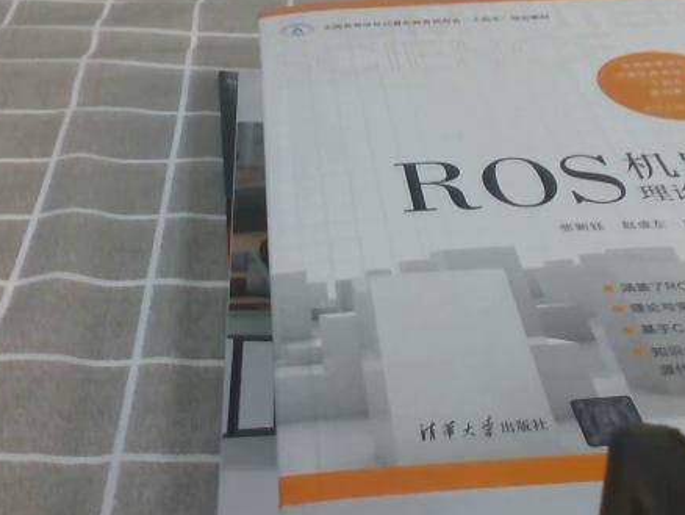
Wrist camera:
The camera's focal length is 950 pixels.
The spot at [8, 362] and the spot at [28, 121] differ in depth, and the closer of them is the spot at [8, 362].
Depth-wise, of the spot at [3, 360] and the spot at [571, 327], the nearer is the spot at [571, 327].
The distance between the lens and the spot at [25, 370] is 29.9 cm.
The spot at [413, 165] lies at roughly 28.9 cm from the camera.
In camera coordinates, the spot at [482, 277] has a depth of 24.8 cm.
distance from the spot at [28, 121] to the spot at [3, 360] is roughly 14.5 cm
